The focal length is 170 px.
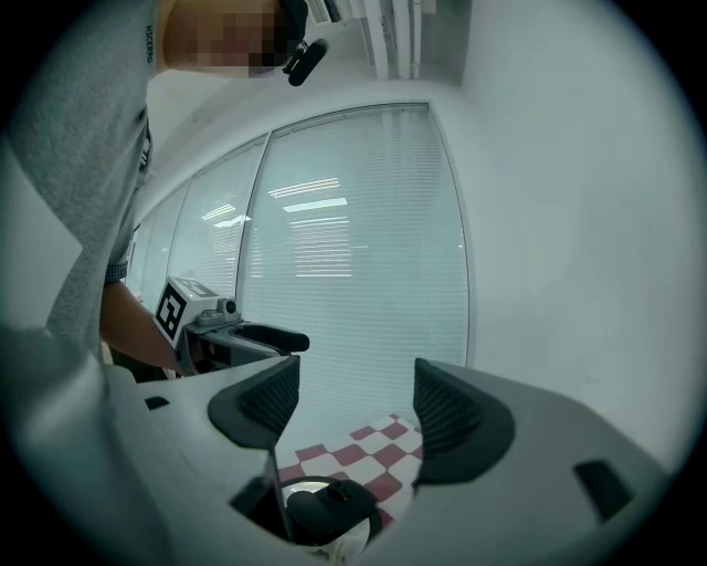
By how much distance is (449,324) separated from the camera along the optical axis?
552 millimetres

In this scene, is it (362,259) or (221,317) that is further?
(362,259)

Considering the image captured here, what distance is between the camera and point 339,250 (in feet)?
2.22

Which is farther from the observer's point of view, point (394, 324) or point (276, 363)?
point (394, 324)

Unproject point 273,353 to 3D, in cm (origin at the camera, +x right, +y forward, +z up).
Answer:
(-7.3, 13.5, -6.7)

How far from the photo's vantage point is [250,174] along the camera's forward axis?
87.8cm

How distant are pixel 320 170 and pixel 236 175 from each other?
696 millimetres

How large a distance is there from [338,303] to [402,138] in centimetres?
86.9

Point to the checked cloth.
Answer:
(370, 453)

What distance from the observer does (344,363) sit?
617 millimetres

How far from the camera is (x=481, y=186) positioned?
558mm

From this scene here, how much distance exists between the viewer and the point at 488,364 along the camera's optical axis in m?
0.48

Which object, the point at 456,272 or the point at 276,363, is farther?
the point at 456,272

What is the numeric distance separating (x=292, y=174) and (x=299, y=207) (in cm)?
24.6

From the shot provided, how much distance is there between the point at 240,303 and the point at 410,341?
2.709 feet

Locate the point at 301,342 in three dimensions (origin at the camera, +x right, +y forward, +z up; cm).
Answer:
(-7.2, 21.0, -8.4)

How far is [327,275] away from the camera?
0.68m

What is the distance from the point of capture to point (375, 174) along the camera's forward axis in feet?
2.27
